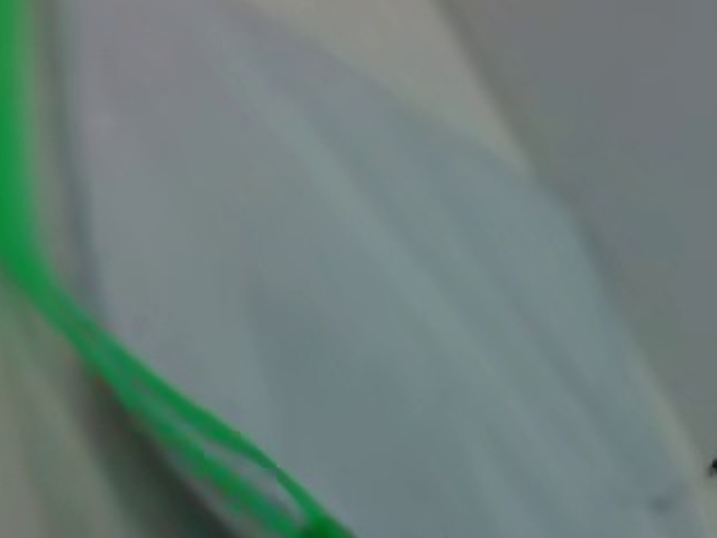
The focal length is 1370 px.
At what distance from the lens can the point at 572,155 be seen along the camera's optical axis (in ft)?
1.579

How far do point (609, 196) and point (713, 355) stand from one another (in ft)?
0.216

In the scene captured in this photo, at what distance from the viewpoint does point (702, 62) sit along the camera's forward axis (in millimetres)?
450

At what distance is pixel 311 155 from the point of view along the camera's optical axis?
13.97 inches

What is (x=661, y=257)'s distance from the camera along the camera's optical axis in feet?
1.528

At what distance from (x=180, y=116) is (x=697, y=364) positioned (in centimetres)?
22.1

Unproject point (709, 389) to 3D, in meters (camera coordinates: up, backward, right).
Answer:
(-0.041, -0.459, 0.119)

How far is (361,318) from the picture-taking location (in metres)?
0.329

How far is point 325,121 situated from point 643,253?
14.9 centimetres

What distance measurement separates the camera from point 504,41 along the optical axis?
492mm

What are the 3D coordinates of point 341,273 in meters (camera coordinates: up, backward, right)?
(-0.001, -0.333, -0.004)

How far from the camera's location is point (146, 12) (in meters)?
0.332

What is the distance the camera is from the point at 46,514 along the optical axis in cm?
22.1

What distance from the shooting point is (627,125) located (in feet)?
1.540

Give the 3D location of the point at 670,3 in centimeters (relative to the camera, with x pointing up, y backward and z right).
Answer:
(8.7, -45.5, 10.3)
